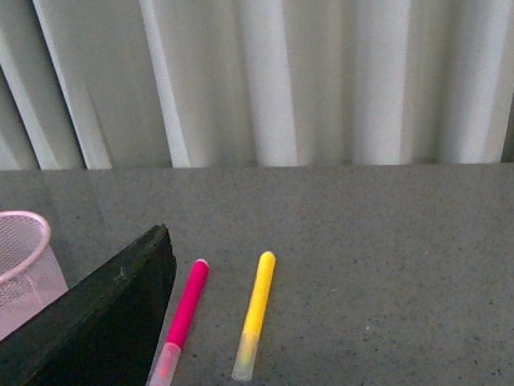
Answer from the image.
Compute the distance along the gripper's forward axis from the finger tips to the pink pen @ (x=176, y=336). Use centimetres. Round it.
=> 20 centimetres
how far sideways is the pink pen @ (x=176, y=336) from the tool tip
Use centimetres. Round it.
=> left: 14 centimetres
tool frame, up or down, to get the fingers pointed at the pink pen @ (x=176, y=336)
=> down
